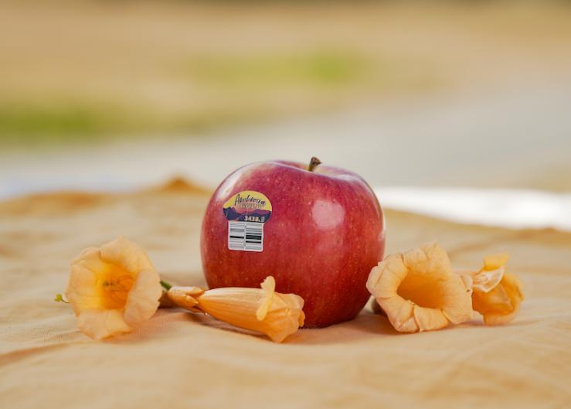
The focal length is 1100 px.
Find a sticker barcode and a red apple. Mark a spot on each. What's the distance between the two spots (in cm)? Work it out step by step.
Sticker barcode: at (246, 236), depth ≈ 47.8 cm
Red apple: at (295, 235), depth ≈ 47.4 cm
Difference in the image plane ≈ 2.1 cm
Depth difference = 47.8 - 47.4 = 0.4 cm
Straight-line distance = sqrt(difference in the image plane^2 + depth difference^2) = sqrt(2.1^2 + 0.4^2) = 2.1 cm
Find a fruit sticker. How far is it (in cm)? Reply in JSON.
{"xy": [246, 219], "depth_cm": 47.8}
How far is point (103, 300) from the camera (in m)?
0.465
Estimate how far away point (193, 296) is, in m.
0.485
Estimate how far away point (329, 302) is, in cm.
48.3
